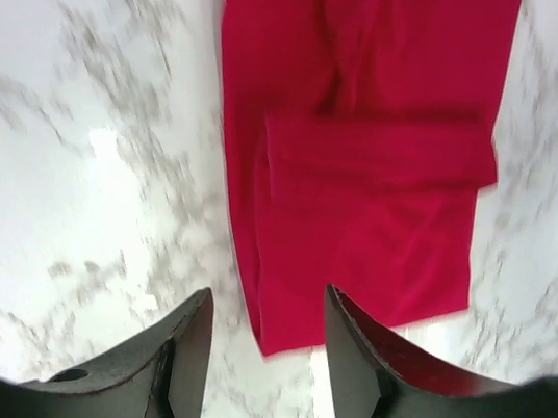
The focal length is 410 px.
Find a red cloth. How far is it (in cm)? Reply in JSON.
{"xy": [361, 98], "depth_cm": 23.5}
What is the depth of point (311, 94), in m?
0.231
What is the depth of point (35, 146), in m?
0.231
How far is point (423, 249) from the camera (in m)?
0.290
